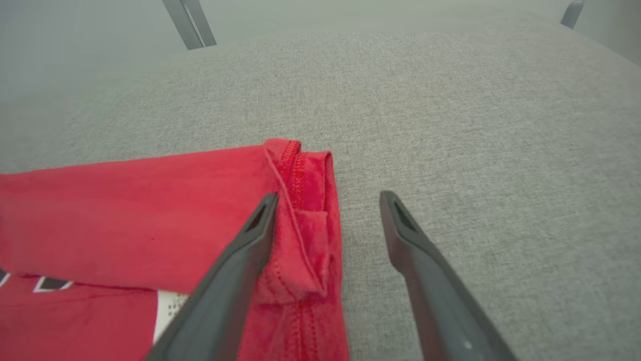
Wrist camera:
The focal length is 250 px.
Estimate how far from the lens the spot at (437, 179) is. 0.139 metres.
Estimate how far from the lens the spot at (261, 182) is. 0.139 metres.
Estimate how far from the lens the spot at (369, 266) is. 0.116 metres.
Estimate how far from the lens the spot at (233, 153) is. 0.154 metres.
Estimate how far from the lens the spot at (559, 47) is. 0.222 metres.
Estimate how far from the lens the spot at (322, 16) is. 0.598 metres.
